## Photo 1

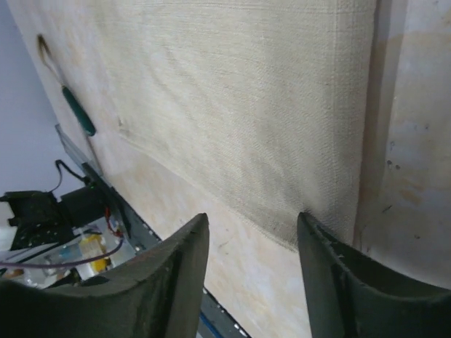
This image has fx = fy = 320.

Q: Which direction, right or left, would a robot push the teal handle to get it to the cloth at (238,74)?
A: right
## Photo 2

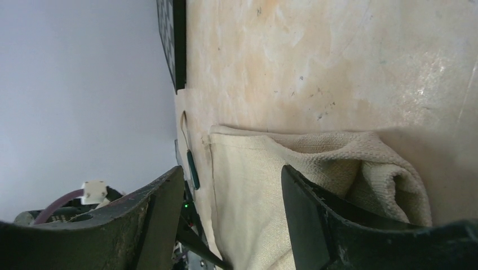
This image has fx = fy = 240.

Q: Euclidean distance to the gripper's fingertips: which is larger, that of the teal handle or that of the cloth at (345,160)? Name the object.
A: the teal handle
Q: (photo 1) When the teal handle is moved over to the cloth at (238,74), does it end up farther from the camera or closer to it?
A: closer
